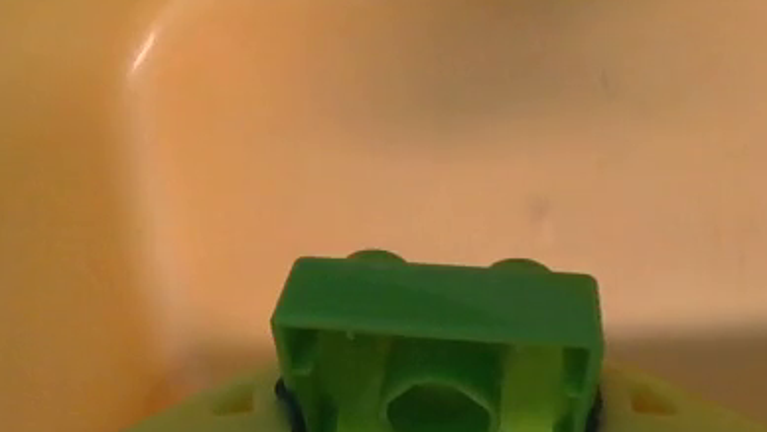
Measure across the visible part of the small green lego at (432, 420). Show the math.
Physical size ≈ 2.8 cm
Edges: (304, 420), (586, 420)
Size in pixels = 586 - 304 = 282 px
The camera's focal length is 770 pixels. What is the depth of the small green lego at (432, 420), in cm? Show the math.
Depth = focal length × physical size / size in pixels = 770 × 2.8 / 282 = 7.6 cm
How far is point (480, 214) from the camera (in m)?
0.177
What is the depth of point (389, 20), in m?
0.178
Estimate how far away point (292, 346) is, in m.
0.074
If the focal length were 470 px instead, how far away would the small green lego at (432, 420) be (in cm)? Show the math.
Depth = focal length × physical size / size in pixels = 470 × 2.8 / 282 = 4.7 cm
